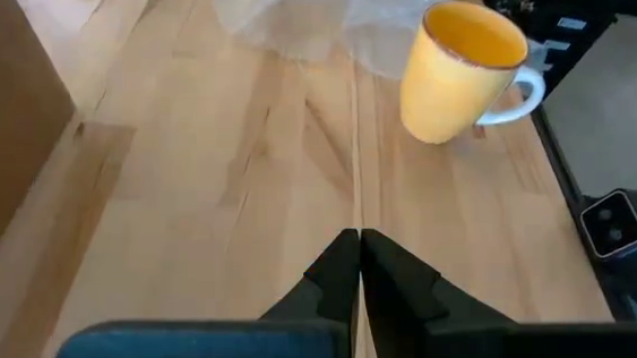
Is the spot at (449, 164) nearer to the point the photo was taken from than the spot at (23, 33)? no
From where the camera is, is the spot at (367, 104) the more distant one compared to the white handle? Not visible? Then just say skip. yes
